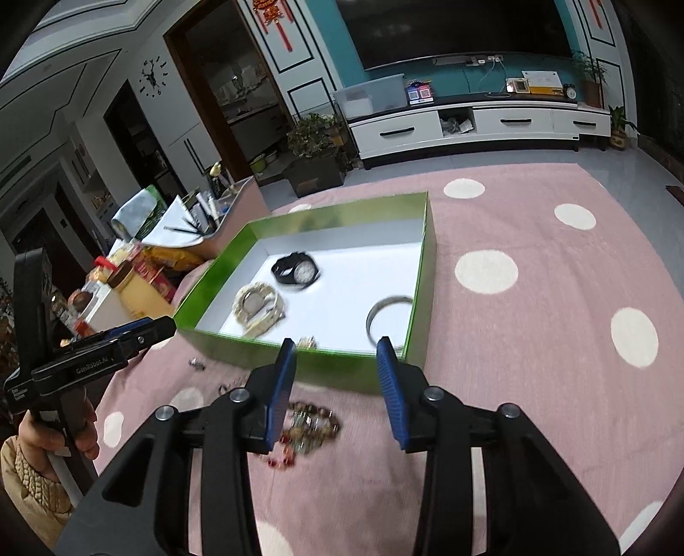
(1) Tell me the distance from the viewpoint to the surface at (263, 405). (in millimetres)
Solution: 74
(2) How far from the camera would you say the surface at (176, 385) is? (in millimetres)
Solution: 287
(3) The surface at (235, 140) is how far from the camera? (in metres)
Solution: 2.41
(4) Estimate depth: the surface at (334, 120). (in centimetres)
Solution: 170
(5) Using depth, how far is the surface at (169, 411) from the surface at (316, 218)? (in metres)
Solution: 0.31
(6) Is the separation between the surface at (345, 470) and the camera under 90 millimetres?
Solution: nope
